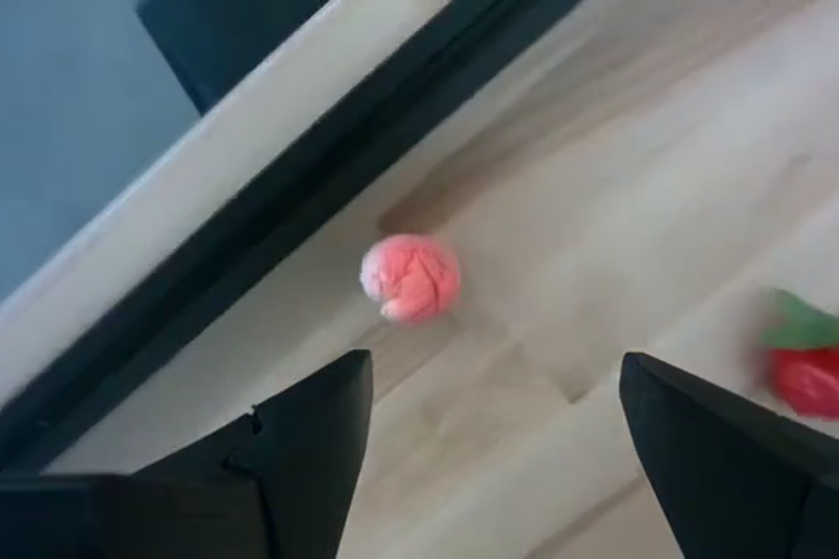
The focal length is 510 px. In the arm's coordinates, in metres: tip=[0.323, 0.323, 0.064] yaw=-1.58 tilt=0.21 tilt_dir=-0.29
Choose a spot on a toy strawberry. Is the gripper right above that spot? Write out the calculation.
Toy strawberry: at (838, 374)
Spot straight below the gripper: (473, 315)
Offset right in the image ≈ 0.109 m
Offset up in the image ≈ -0.015 m
Image right, in the arm's axes = (cos(yaw), sin(yaw)) = (cos(-1.58), sin(-1.58)) = (-0.009, -1.000)
Image up, in the arm's axes = (-sin(yaw), cos(yaw)) = (1.000, -0.009)
Move = offset right × image right + offset up × image up = 0.109 × (-0.009, -1.000) + (-0.015) × (1.000, -0.009) = (-0.016, -0.109) m
Target = tip + move = (0.323, 0.323) + (-0.016, -0.109) = (0.307, 0.214) m
Distance to move = √((-0.016)² + (-0.109)²) = 0.110 m
Lined up (within 0.02 m)? 0.110 ≥ 0.02, so no
